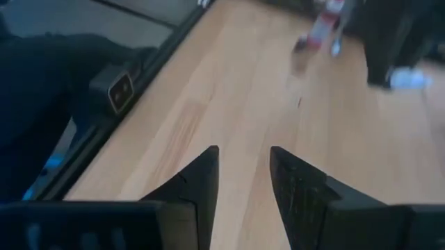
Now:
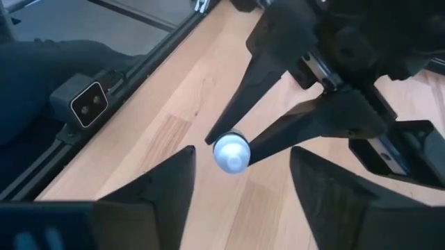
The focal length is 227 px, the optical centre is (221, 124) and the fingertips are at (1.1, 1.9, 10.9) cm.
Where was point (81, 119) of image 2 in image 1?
[114, 104]
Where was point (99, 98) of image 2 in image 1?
[127, 86]
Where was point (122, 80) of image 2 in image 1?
[140, 71]
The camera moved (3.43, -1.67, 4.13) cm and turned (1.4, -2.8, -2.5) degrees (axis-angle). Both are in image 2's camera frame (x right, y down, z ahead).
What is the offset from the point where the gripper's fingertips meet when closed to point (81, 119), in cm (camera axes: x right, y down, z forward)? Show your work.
Same point in image 1: (114, 104)
Lens distortion: small
With the camera's turn undone = (114, 104) rotated by (-1.4, 2.8, 2.5) degrees = (128, 106)
Disparity in x = 128 - 81 = 47 px
Pixels from centre = 128 - 221 = -93 px
Depth = (focal length * move right - pixels from centre * move ahead) / disparity = (227 * 3.43 - (-93) * 4.13) / 47 = (778.61 - (-384.09)) / 47 = 1162.7 / 47 = 24.7 cm
Right of the camera ≈ -15.4 cm
Down from the camera ≈ -0.6 cm
From the fingertips = (right, down, depth) - fingertips = (-15.4, -0.6, 24.7) - (1.1, 1.9, 10.9) = (-16.5, -2.5, 13.8) cm
Between the fingers? no
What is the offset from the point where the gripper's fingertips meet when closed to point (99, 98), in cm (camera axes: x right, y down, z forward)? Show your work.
Same point in image 1: (127, 86)
Lens distortion: small
With the camera's turn undone = (127, 86) rotated by (-1.4, 2.8, 2.5) degrees = (142, 89)
Disparity in x = 142 - 99 = 43 px
Pixels from centre = 142 - 221 = -79 px
Depth = (focal length * move right - pixels from centre * move ahead) / disparity = (227 * 3.43 - (-79) * 4.13) / 43 = (778.61 - (-326.27)) / 43 = 1104.88 / 43 = 25.7 cm
Right of the camera ≈ -14.0 cm
Down from the camera ≈ -3.0 cm
From the fingertips = (right, down, depth) - fingertips = (-14.0, -3.0, 25.7) - (1.1, 1.9, 10.9) = (-15.1, -4.9, 14.8) cm
Between the fingers? no
